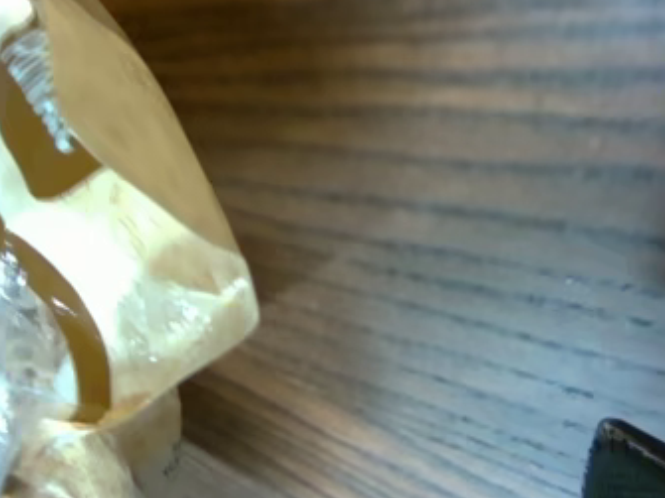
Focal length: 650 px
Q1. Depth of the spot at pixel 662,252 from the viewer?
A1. 0.113 m

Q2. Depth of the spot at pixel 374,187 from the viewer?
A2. 0.136 m

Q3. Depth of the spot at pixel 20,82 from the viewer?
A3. 0.101 m

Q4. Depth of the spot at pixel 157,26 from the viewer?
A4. 0.149 m

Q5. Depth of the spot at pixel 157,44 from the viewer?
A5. 0.151 m

